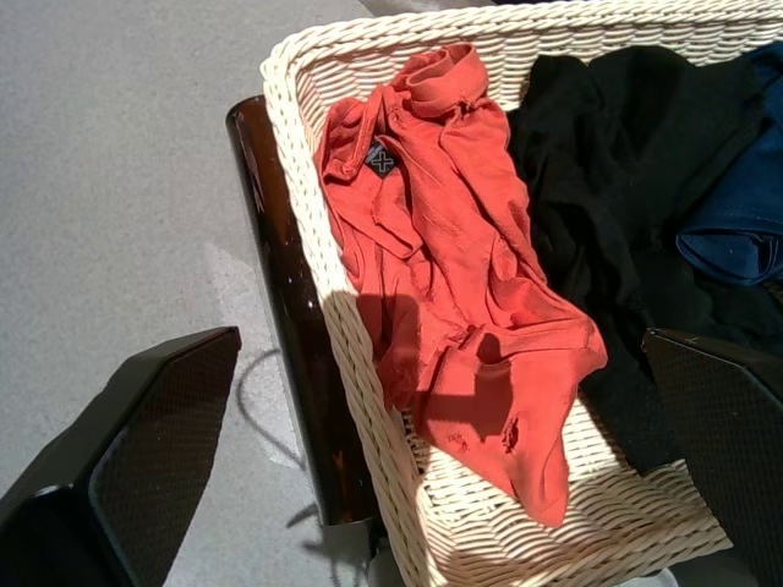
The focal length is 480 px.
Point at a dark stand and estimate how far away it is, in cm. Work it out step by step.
Position in the image: (288, 306)
Edge pixels: (244, 101), (352, 522)
Size in pixels = sqrt((352 - 244)**2 + (522 - 101)**2) = 435 px
Actual size ~ 27.6 cm
Depth = focal length * actual size / size in pixels = 480 * 27.6 / 435 = 30.5 cm
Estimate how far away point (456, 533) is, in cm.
25.8
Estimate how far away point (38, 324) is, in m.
0.622
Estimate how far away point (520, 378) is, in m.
0.230
